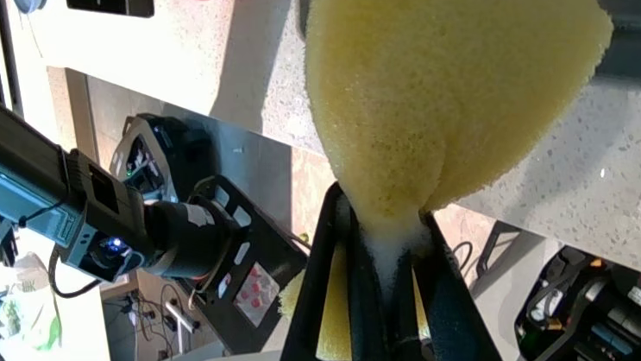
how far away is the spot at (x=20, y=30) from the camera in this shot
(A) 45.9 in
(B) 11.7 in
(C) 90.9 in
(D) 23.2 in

A

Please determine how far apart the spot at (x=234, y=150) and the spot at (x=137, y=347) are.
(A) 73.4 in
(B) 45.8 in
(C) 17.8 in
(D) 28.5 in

A

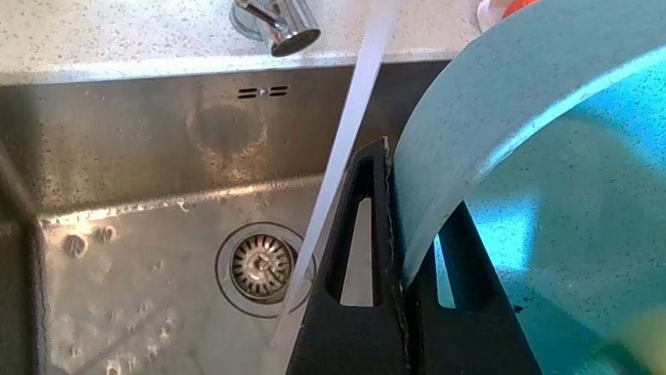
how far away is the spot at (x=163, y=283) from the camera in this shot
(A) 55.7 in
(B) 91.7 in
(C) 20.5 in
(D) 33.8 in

C

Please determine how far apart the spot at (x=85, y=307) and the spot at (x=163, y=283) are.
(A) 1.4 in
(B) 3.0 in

B

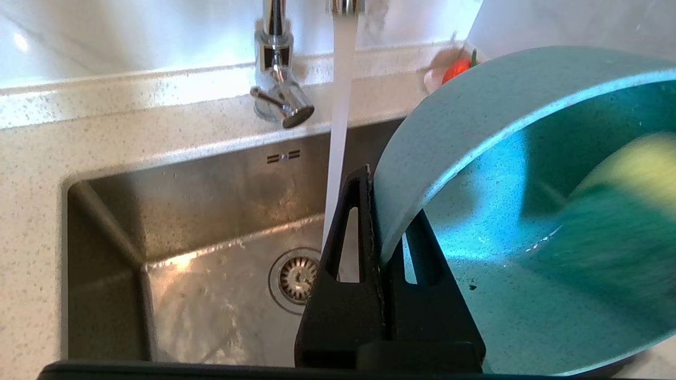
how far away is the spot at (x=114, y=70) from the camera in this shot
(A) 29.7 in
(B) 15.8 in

B

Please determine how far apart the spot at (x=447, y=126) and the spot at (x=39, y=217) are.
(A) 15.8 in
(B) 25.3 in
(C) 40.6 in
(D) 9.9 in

A

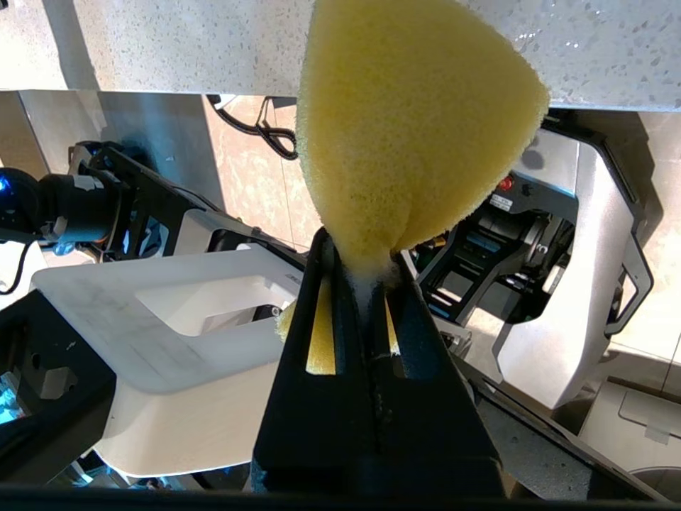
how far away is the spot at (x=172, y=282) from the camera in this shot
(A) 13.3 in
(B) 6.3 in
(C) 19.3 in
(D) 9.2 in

A

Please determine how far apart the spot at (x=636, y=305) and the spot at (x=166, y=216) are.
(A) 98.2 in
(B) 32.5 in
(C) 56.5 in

B

